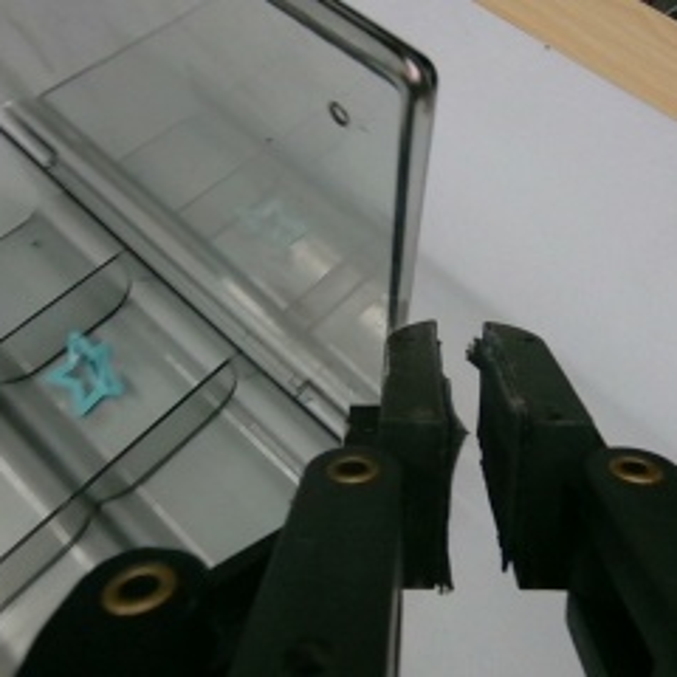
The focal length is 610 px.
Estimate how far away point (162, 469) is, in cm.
20.6
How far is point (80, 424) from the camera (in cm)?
21.1
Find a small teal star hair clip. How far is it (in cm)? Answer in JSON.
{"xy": [91, 385], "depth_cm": 21.5}
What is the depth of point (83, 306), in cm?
23.2
